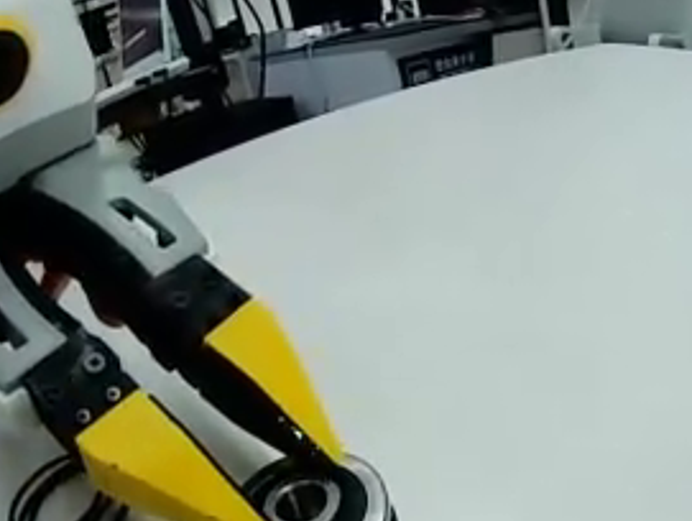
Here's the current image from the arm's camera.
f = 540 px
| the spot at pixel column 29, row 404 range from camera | 111 millimeters. |
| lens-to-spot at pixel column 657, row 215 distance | 262 millimeters. |
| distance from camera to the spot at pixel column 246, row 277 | 296 millimeters. |
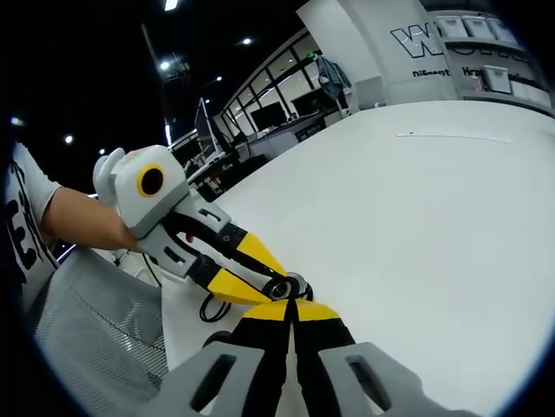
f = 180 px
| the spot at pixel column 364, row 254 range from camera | 150 millimeters. |
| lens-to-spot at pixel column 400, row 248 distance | 134 millimeters. |
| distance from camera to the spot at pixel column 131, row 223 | 93 millimeters. |
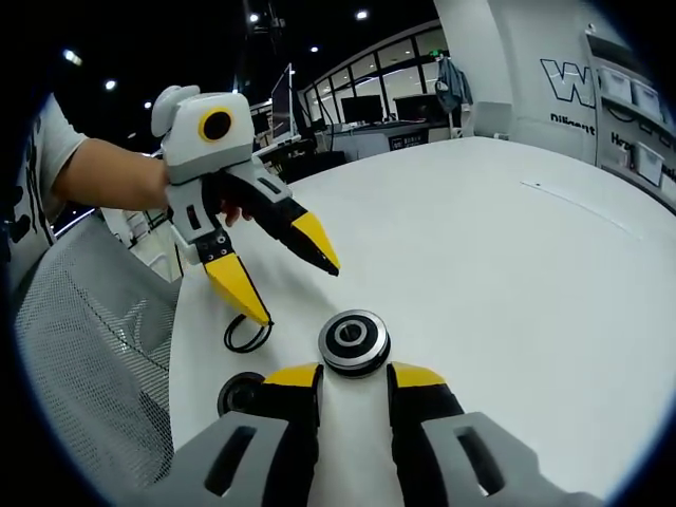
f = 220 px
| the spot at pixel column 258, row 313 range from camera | 113 millimeters. |
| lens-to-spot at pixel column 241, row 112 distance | 129 millimeters. |
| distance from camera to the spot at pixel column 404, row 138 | 1806 millimeters. |
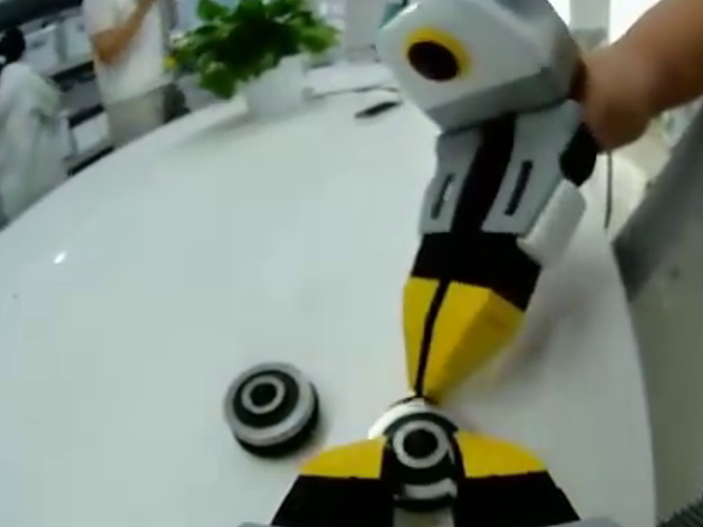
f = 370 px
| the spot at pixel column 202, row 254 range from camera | 299 millimeters. |
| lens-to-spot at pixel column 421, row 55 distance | 128 millimeters. |
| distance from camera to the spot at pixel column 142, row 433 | 157 millimeters. |
